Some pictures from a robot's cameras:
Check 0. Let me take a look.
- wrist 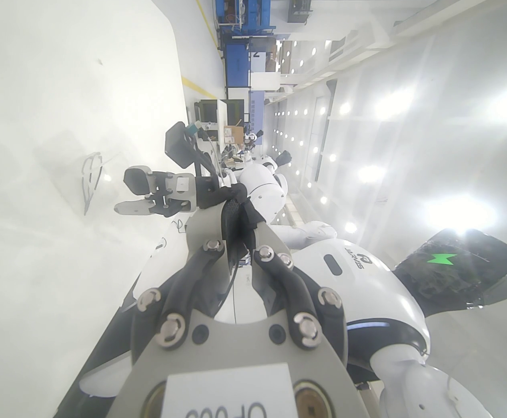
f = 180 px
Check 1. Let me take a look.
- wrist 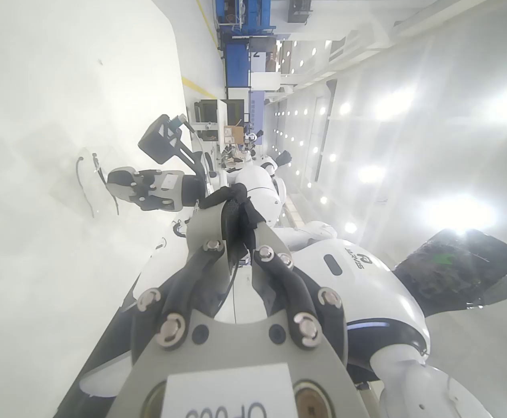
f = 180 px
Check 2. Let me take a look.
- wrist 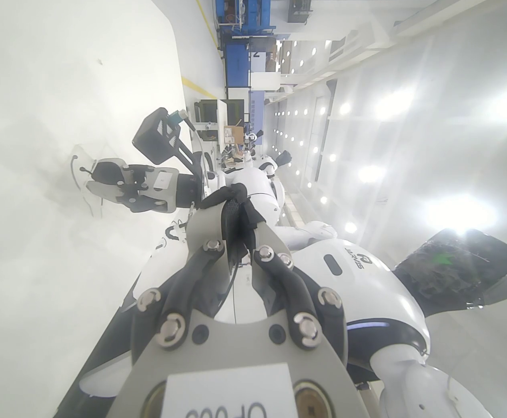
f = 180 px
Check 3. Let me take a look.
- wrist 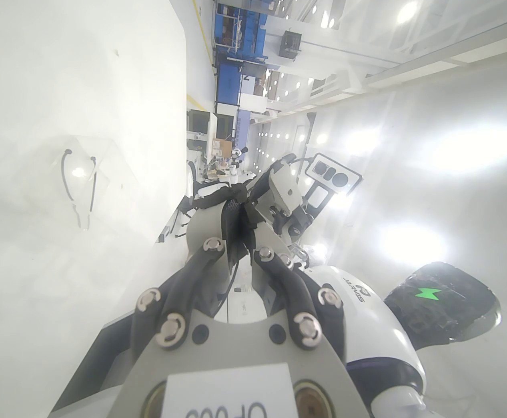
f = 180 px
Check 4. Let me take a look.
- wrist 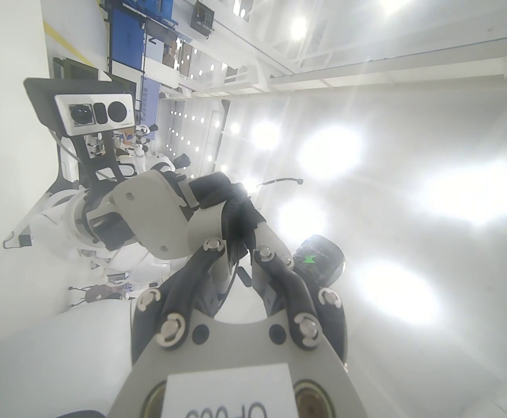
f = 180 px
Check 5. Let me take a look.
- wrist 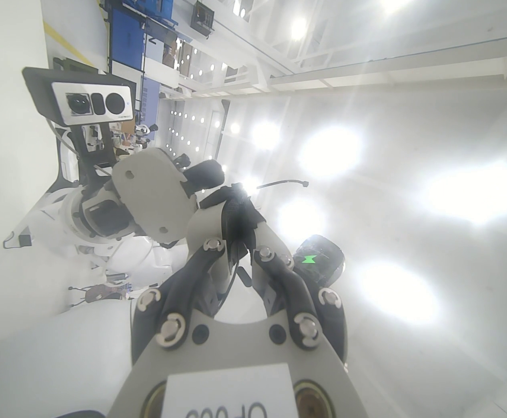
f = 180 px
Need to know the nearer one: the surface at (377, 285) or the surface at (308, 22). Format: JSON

{"result": "surface at (377, 285)"}

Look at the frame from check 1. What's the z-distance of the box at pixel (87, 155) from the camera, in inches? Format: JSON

{"result_in": 11}

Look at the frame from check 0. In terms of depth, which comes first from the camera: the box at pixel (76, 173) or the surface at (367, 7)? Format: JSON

{"result": "box at pixel (76, 173)"}

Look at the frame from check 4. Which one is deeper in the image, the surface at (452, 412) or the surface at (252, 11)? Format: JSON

{"result": "surface at (252, 11)"}

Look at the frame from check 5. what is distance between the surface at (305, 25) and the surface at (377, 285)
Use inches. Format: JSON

{"result_in": 220}

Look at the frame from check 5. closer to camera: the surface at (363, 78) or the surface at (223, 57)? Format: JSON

{"result": "surface at (363, 78)"}

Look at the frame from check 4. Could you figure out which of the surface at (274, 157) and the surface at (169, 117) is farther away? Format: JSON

{"result": "surface at (169, 117)"}

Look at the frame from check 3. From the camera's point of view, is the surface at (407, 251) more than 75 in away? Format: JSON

{"result": true}

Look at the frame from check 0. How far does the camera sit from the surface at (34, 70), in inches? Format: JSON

{"result_in": 8}

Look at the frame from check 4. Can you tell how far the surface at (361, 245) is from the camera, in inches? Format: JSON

{"result_in": 140}

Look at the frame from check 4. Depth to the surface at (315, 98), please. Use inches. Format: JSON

{"result_in": 162}

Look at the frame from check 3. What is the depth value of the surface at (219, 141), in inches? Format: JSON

{"result_in": 92}

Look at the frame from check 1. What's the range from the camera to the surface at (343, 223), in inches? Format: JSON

{"result_in": 214}

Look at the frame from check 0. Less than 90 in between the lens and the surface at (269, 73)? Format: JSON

{"result": false}

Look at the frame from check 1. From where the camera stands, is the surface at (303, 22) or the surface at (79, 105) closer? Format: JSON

{"result": "surface at (79, 105)"}

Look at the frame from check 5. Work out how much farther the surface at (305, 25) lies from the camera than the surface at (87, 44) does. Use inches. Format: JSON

{"result_in": 43}

